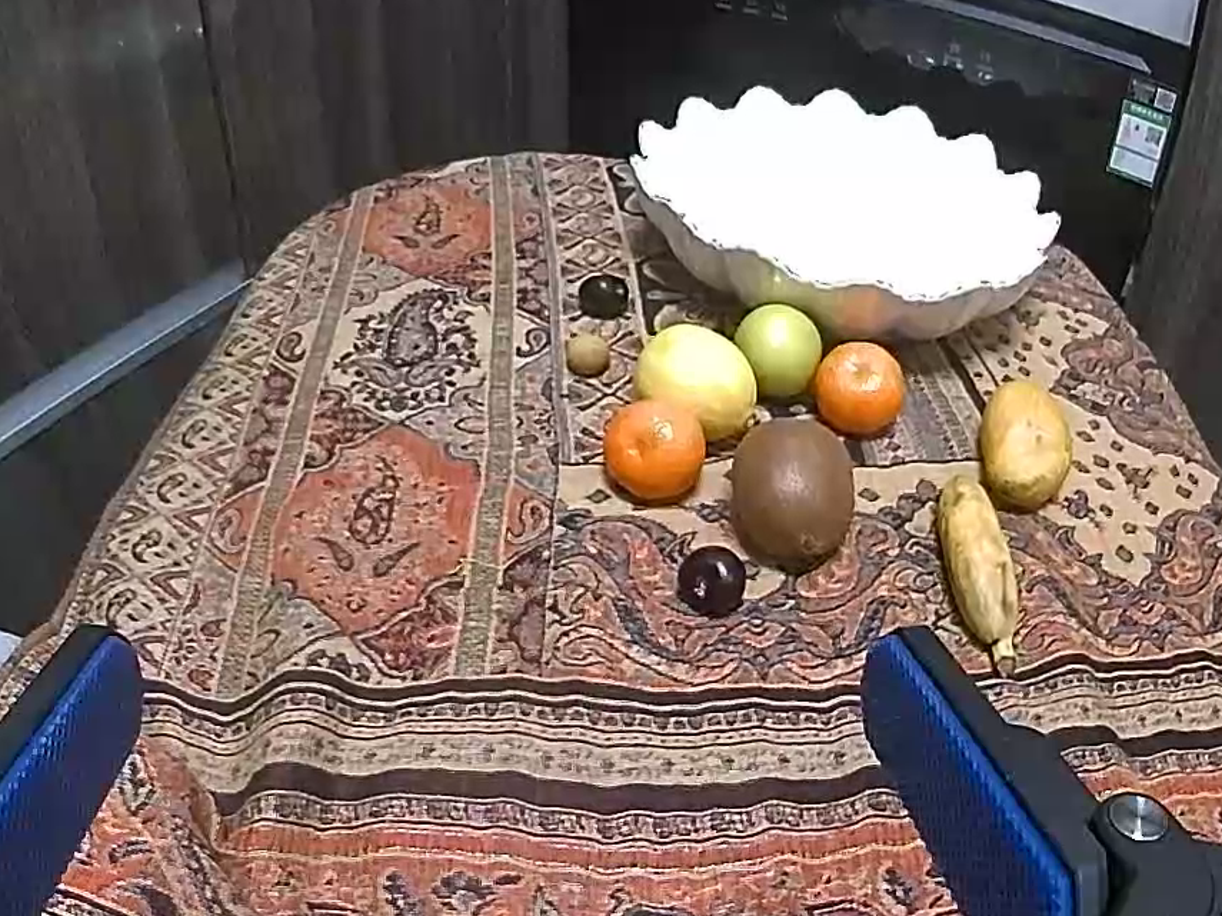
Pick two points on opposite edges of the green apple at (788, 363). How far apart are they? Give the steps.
Physical span ~ 5.3 cm
Edges: (762, 306), (805, 398)
Span in pixels = sqrt((805 - 762)**2 + (398 - 306)**2) = 102 px
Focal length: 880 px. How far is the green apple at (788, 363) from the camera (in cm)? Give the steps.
Distance from the camera = focal length * physical span / span in pixels = 880 * 5.3 / 102 = 45.7 cm
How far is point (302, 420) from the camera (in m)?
0.453
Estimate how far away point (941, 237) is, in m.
0.559
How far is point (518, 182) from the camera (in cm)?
67.2
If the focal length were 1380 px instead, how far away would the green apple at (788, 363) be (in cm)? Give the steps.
Distance from the camera = focal length * physical span / span in pixels = 1380 * 5.3 / 102 = 71.7 cm
